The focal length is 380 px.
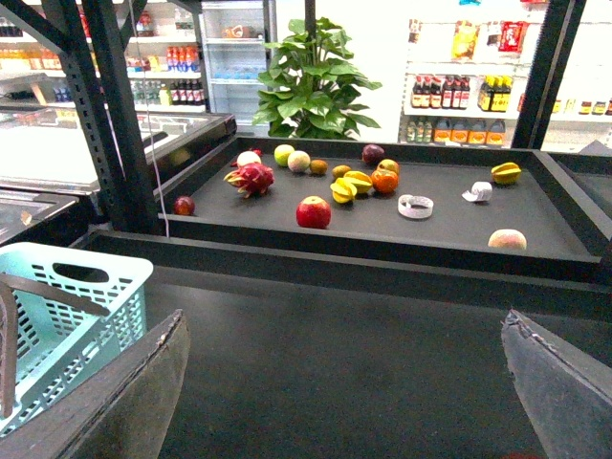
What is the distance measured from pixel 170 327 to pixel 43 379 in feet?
1.369

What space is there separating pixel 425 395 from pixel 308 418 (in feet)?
0.592

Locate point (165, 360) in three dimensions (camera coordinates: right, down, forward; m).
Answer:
(-0.031, 0.028, 0.084)

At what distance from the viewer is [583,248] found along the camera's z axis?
920 millimetres

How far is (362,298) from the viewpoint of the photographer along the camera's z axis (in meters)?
0.764

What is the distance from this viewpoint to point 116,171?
83.9 cm

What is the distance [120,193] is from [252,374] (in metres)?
0.530

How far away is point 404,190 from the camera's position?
122.8 centimetres

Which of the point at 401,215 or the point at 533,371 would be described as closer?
the point at 533,371

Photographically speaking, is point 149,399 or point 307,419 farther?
point 307,419

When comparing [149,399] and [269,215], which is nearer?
[149,399]

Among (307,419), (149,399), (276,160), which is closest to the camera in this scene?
(149,399)

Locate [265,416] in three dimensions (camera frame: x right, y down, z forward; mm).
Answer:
(-60, 266, 552)

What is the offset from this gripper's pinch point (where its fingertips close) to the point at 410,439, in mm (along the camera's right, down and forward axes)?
(136, 261, 421)

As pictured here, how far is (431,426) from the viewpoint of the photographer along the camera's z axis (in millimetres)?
535

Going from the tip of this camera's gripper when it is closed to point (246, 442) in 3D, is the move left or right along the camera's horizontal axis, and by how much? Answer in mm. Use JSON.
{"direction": "left", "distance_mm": 90}

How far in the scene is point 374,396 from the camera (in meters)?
0.577

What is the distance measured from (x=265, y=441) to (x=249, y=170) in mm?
835

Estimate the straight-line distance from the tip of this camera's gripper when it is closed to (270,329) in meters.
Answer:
0.621

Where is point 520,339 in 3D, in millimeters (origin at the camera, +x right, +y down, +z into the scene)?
(52, 26, 92)

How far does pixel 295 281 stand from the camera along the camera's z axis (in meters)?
0.808

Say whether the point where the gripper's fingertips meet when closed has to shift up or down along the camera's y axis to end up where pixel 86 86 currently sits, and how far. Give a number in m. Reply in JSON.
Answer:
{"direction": "up", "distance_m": 0.304}

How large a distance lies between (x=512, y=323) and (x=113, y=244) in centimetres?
93.1

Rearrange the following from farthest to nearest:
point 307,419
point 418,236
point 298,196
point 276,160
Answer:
1. point 276,160
2. point 298,196
3. point 418,236
4. point 307,419

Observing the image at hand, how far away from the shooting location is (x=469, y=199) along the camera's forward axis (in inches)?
45.64

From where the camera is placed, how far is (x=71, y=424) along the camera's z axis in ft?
0.203

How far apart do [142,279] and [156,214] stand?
41.5 cm
